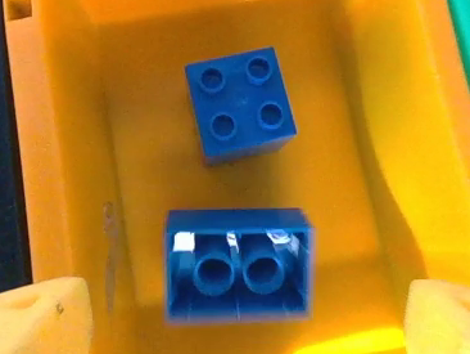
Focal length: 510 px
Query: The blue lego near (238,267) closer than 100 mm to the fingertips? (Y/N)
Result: Y
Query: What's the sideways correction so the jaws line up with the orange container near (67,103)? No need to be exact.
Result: About 51 mm to the left, I think.
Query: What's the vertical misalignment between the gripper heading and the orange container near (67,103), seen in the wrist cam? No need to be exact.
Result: Moving 6 mm up aligns it.
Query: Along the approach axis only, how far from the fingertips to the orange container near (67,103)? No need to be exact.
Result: About 56 mm.
